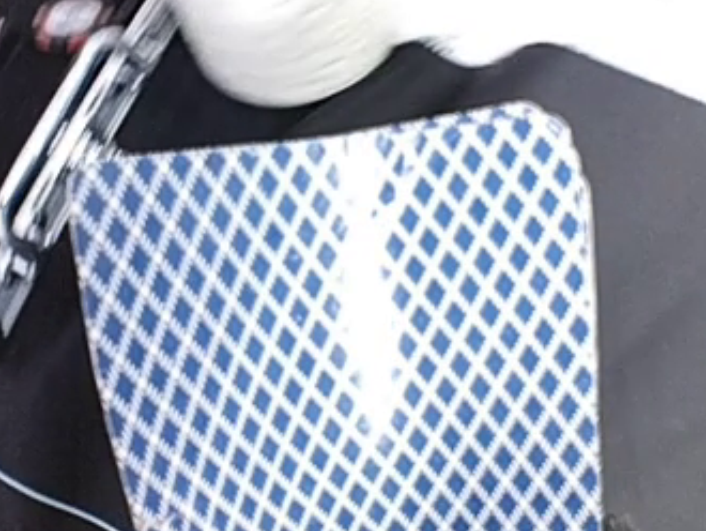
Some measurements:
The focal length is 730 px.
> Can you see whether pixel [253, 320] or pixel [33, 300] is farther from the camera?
pixel [33, 300]
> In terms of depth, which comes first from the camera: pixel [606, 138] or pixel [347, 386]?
pixel [347, 386]
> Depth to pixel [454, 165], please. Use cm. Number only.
8
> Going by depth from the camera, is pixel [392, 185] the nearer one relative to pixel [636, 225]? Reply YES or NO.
YES
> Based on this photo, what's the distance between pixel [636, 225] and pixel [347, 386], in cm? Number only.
23
